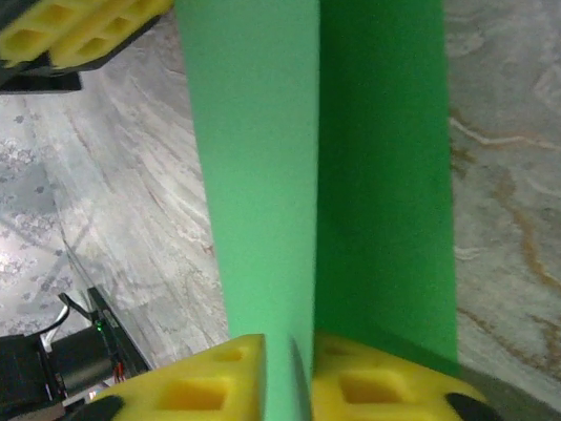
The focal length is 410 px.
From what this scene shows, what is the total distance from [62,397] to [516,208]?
475 millimetres

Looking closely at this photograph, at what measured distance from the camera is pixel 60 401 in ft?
1.348

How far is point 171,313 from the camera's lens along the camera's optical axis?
0.831 feet

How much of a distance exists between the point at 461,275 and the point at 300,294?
0.047m

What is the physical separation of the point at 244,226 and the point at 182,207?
59 mm

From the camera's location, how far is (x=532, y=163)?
0.197ft

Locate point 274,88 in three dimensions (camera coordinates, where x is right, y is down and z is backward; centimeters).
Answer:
(-0.1, -3.1, -10.3)

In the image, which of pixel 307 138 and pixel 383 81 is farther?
pixel 307 138

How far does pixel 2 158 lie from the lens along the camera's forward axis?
62.5 cm

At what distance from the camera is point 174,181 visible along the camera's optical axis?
183 millimetres

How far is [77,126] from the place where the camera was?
13.01 inches

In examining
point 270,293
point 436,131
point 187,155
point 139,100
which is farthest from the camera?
point 139,100

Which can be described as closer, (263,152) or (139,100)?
(263,152)

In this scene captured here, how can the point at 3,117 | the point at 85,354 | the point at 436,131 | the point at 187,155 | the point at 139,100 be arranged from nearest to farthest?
the point at 436,131 < the point at 187,155 < the point at 139,100 < the point at 85,354 < the point at 3,117

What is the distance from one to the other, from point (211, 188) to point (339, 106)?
76 millimetres

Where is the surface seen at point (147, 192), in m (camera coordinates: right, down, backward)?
(-0.072, -0.010, -0.222)

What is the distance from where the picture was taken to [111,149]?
25.9cm

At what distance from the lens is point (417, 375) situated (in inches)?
2.78

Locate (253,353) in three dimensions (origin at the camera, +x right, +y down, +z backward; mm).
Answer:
(-5, 27, -80)

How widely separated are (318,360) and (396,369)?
0.045 ft

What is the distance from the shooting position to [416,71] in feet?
0.231

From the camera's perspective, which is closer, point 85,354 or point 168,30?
point 168,30

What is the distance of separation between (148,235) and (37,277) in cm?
57.1
